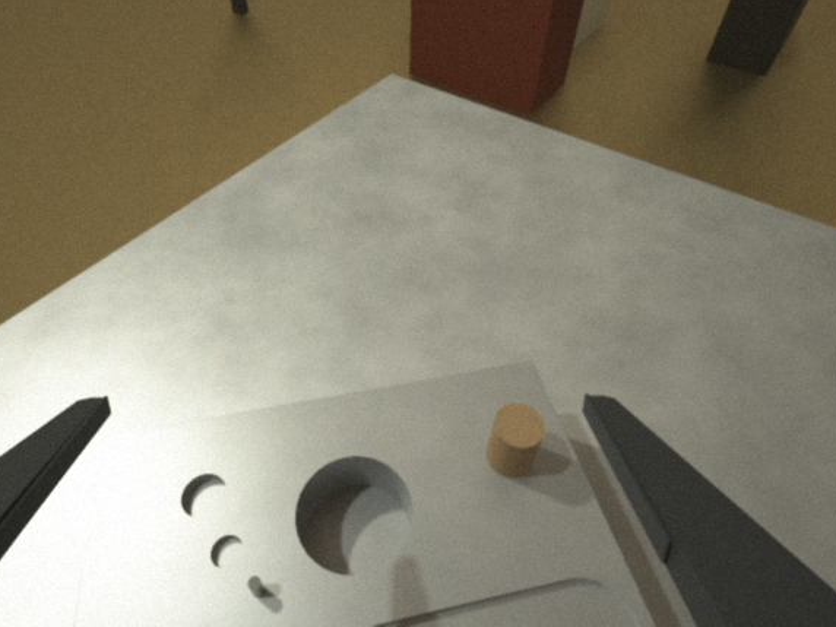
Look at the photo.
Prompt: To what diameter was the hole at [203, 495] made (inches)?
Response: 0.7 in

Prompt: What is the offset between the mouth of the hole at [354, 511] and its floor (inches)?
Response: 1.1 in

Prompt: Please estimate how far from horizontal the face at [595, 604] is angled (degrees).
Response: 0 deg

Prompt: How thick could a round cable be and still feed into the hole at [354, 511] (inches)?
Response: 1.8 in

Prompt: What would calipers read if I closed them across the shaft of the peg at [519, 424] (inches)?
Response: 0.8 in

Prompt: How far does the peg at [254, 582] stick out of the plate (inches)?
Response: 0.4 in

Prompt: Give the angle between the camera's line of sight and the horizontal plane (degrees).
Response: 50 deg

